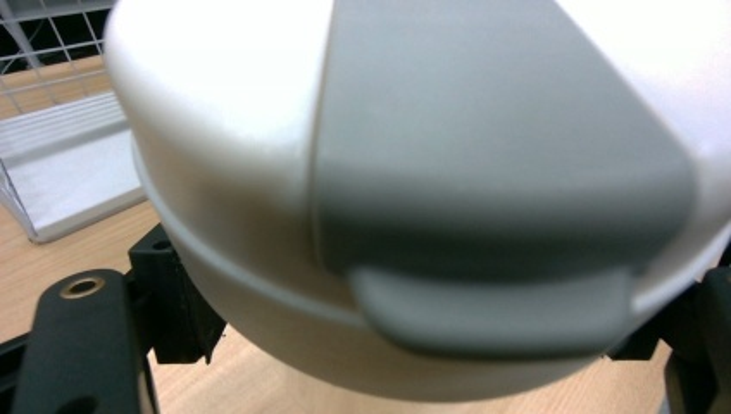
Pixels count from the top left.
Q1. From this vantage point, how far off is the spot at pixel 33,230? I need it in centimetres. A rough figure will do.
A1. About 24 cm.

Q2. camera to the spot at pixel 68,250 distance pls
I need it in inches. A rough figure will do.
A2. Approximately 9 in.

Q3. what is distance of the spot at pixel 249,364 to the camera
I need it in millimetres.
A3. It's about 200 mm away.

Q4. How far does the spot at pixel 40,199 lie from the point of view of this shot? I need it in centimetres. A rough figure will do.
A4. Maybe 25 cm.

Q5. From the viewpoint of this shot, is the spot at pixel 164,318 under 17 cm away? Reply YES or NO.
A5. YES

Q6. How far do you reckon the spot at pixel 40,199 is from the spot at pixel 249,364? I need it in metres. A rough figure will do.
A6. Looks like 0.19 m.

